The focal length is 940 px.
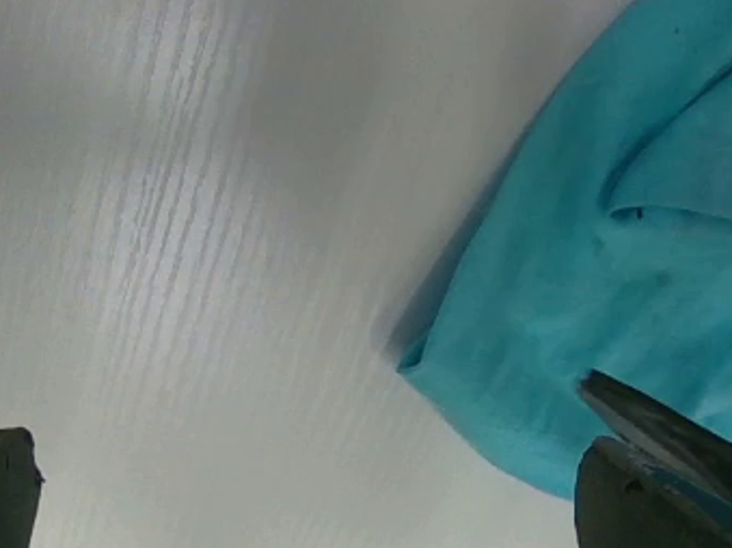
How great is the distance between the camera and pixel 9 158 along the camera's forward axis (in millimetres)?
173

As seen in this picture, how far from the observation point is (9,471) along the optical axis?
0.134 meters

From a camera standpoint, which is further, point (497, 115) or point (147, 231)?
point (497, 115)

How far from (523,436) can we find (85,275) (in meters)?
0.141

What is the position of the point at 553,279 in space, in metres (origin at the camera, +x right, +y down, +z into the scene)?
(0.051, 0.002, 0.259)

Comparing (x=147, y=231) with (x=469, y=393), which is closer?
(x=147, y=231)

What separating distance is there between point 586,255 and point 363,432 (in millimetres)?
78

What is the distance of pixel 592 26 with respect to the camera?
9.25 inches

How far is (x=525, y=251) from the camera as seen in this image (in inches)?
9.81

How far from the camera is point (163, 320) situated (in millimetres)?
204

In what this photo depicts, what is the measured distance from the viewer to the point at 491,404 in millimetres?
261

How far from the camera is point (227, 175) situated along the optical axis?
0.199 m

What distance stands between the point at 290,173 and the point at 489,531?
14.8 cm

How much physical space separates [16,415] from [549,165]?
5.62 inches

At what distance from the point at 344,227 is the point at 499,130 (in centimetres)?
4.6

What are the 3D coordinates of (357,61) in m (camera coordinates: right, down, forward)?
(-0.002, -0.045, 0.205)

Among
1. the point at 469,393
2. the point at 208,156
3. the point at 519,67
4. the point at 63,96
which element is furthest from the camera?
the point at 469,393

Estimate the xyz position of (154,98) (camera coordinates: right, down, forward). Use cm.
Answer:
(-4.2, -3.4, 18.4)

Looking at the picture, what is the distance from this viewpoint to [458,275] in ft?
0.787

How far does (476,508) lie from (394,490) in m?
0.036

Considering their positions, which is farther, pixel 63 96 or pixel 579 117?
pixel 579 117

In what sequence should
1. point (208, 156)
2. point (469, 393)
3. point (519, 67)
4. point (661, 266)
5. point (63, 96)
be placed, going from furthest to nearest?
point (661, 266)
point (469, 393)
point (519, 67)
point (208, 156)
point (63, 96)

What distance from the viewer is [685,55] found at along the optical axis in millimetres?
249
